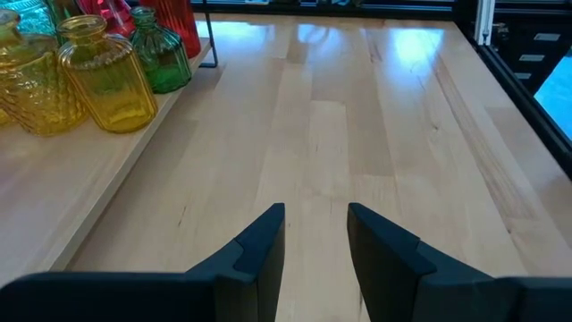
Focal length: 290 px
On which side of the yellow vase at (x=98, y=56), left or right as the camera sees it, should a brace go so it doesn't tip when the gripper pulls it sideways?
right
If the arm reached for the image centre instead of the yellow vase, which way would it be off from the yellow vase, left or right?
right
